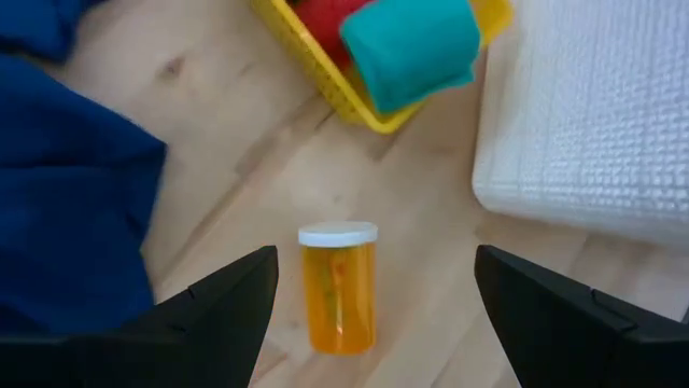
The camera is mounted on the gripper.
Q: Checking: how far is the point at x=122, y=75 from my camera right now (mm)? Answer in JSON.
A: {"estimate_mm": 188}
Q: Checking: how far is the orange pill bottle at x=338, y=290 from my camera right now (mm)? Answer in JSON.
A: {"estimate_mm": 189}
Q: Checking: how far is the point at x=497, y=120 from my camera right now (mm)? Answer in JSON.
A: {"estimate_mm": 229}
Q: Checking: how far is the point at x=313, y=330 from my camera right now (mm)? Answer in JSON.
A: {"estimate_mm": 204}
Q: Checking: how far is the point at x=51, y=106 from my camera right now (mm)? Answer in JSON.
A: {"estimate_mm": 152}
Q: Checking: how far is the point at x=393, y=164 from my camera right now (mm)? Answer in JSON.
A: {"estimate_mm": 235}
